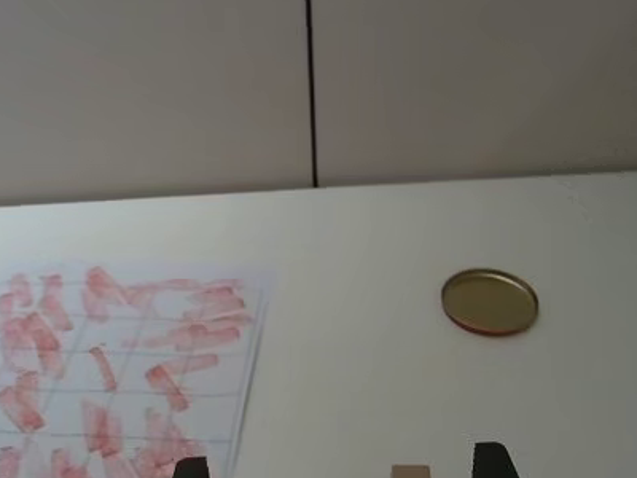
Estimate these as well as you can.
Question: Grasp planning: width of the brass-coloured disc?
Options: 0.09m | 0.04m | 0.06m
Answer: 0.06m

